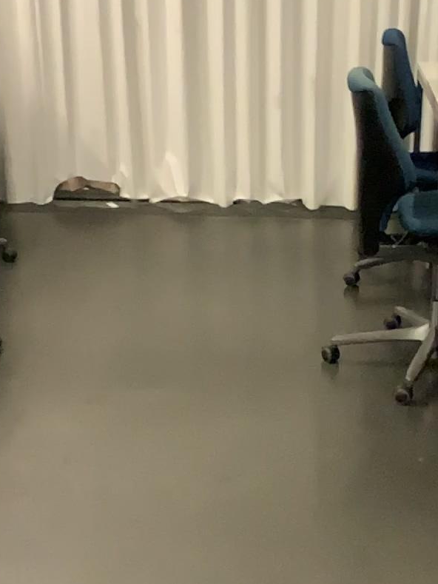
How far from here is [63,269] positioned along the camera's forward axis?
4.78 metres

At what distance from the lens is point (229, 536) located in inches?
112

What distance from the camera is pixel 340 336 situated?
4.06m

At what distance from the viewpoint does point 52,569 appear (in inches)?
107

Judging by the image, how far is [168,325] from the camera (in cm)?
419

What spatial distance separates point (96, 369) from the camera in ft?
12.5

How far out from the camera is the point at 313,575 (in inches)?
105

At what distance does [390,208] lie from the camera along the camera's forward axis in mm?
3610
